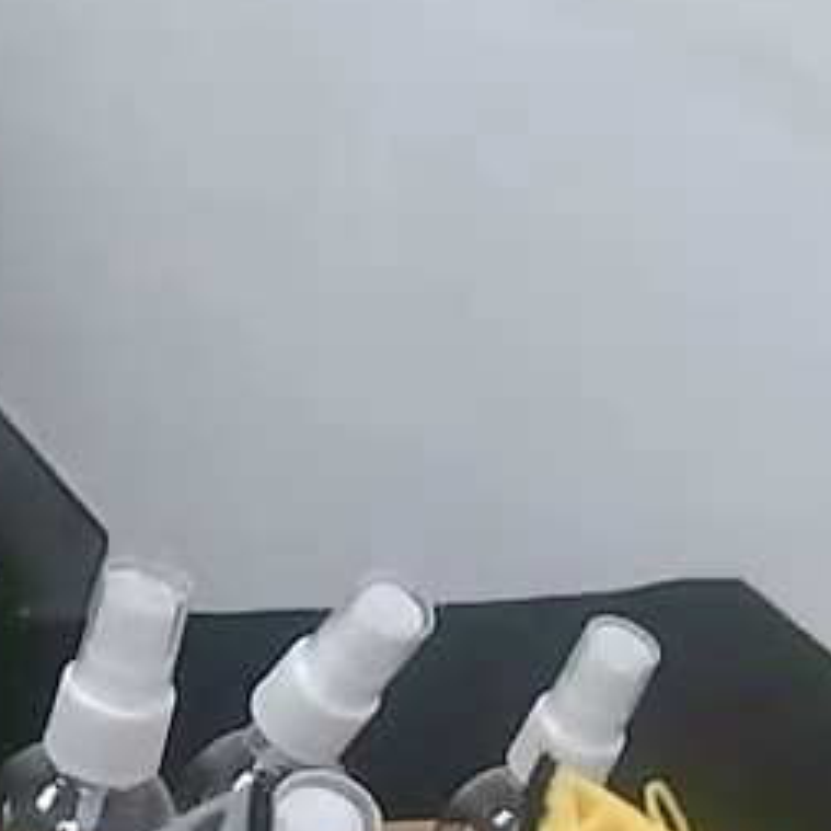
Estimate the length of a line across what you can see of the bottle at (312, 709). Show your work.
Real span ~ 2.2 cm
Endpoints: (270, 674), (351, 742)
Apparent span = sqrt((351 - 270)**2 + (742 - 674)**2) = 106 px
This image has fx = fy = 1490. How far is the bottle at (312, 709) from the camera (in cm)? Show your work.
Distance from the camera = focal length * real span / apparent span = 1490 * 2.2 / 106 = 30.9 cm
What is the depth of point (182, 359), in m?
1.20
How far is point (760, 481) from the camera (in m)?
0.75
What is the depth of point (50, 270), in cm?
133.7
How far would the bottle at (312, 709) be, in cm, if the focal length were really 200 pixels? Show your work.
Distance from the camera = focal length * real span / apparent span = 200 * 2.2 / 106 = 4.2 cm
